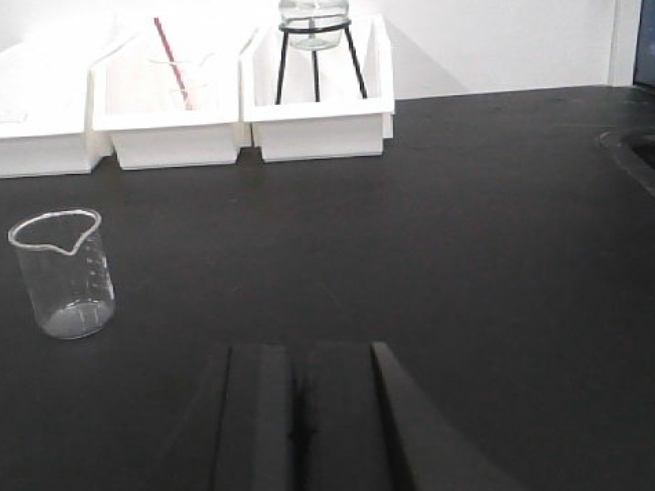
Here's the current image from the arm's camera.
black table position in the image - (x=480, y=264)
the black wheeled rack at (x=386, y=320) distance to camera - not in view
